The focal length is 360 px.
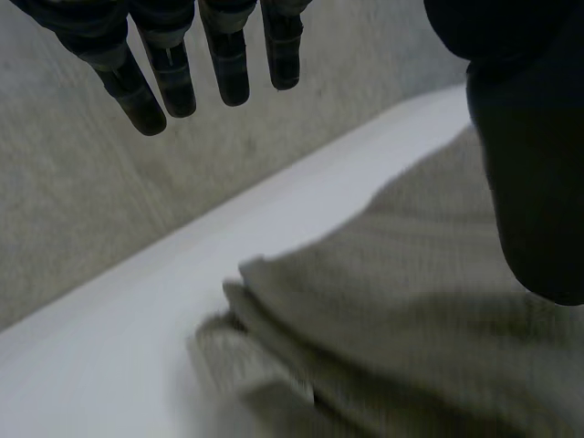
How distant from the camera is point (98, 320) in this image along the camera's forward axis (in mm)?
381

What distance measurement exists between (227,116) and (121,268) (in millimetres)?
317

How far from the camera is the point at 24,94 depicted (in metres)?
0.49

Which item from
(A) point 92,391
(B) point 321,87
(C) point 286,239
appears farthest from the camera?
(B) point 321,87

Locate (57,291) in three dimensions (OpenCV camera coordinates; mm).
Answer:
(-347, 102, 523)

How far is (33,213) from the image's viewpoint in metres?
0.50

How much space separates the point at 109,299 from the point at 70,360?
113 millimetres

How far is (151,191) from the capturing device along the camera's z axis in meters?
0.58

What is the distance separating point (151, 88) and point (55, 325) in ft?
1.25

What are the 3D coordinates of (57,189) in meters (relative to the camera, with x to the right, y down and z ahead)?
(-0.342, -0.048, 0.515)

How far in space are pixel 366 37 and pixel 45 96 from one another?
2.126ft

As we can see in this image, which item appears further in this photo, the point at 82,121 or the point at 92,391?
the point at 82,121

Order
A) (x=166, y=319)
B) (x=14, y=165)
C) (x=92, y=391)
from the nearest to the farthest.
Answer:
(x=92, y=391) < (x=166, y=319) < (x=14, y=165)

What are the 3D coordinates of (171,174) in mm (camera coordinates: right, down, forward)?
(-204, -80, 600)

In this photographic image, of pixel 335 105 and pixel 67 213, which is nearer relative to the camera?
pixel 67 213

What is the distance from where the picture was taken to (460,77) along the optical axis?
1.00 metres

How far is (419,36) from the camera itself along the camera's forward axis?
0.90 metres

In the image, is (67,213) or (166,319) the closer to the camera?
(166,319)

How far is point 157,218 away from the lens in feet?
1.95

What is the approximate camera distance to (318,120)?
75.4cm

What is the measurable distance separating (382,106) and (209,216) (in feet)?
1.66

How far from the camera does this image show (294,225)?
39.1cm

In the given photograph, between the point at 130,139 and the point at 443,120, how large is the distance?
488mm
